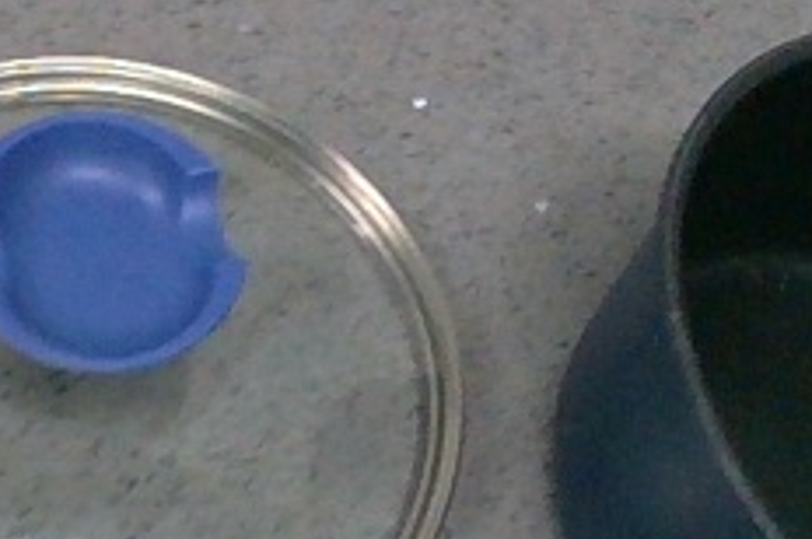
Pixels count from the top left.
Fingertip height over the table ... 194 millimeters.
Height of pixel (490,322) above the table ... 0 millimeters.
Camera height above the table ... 280 millimeters.
